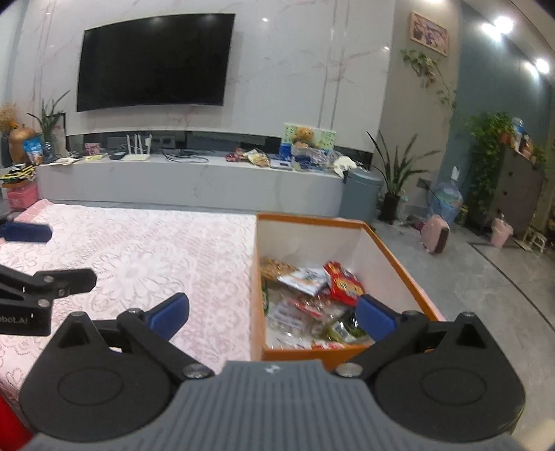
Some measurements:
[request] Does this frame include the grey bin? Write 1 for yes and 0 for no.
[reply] 1
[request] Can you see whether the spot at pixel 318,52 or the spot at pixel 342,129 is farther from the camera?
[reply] spot at pixel 342,129
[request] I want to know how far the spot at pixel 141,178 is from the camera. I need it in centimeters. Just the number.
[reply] 159
